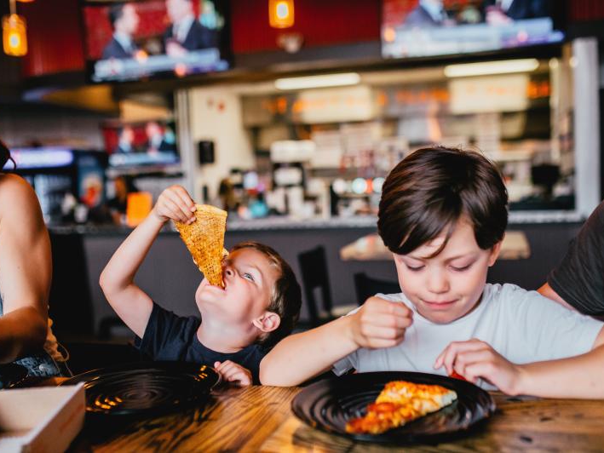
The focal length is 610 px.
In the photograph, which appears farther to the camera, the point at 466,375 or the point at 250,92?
the point at 250,92

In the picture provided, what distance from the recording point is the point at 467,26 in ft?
15.8

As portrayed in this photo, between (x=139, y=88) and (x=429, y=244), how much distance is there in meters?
6.18

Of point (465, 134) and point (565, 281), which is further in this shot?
point (465, 134)

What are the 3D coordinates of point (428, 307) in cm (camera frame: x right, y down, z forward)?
(28, 18, 134)

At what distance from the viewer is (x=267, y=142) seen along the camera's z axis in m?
8.72

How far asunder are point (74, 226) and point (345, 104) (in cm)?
388

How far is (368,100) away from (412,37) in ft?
9.50

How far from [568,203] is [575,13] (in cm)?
156

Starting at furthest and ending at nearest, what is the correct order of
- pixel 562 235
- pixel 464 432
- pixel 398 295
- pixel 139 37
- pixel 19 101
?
pixel 19 101 → pixel 139 37 → pixel 562 235 → pixel 398 295 → pixel 464 432

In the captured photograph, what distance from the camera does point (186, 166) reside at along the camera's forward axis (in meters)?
7.04

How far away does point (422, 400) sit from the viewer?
105 cm

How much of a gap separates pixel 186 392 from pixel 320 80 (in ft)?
21.7

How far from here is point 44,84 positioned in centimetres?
633

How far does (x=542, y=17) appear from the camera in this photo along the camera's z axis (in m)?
4.63

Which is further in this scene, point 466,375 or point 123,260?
point 123,260

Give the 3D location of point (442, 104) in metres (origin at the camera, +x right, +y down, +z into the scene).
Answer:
(1.77, -1.54, 7.70)

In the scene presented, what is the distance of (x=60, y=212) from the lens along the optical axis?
8.13 meters

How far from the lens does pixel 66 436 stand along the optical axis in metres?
0.98

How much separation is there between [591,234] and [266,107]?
712 cm

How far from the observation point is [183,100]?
7.16m

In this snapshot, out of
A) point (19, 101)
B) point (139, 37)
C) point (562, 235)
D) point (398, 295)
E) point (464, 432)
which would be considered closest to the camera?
point (464, 432)

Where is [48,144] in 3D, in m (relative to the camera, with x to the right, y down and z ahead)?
(-3.62, -1.17, 8.74)
